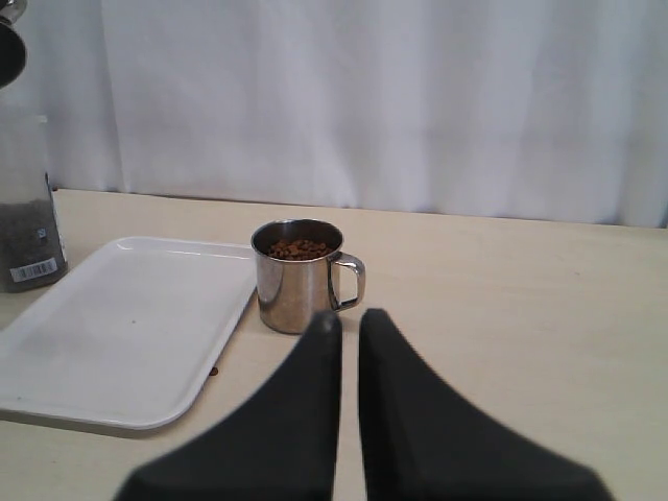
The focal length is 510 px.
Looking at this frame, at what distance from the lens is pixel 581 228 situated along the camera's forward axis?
689 millimetres

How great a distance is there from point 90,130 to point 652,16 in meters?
0.727

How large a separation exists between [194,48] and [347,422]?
504 millimetres

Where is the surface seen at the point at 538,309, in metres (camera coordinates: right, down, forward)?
(0.204, 0.079, 0.515)

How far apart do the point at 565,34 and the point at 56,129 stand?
2.261 feet

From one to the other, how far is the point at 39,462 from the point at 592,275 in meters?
0.548

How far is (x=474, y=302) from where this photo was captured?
525 millimetres

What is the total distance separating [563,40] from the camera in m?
0.593

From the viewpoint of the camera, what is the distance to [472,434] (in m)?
0.066

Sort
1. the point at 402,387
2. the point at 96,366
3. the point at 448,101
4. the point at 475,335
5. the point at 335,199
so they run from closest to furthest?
1. the point at 402,387
2. the point at 96,366
3. the point at 475,335
4. the point at 448,101
5. the point at 335,199

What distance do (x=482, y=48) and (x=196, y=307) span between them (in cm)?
43.7

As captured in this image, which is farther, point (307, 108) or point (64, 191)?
point (64, 191)

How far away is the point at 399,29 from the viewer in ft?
2.017

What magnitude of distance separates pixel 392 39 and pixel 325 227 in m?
0.269

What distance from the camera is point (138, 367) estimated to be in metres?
0.430

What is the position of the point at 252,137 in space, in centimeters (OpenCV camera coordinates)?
(-11.1, -12.8, 70.8)

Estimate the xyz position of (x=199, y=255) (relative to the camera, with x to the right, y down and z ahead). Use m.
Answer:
(-0.156, 0.029, 0.604)

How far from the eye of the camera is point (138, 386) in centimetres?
41.1

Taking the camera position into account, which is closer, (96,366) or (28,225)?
(96,366)

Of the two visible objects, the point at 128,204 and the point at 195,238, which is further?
the point at 128,204

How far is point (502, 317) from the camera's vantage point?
0.501 metres

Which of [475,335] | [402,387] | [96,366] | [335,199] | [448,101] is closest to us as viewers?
[402,387]

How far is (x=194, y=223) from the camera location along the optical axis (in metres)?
0.683
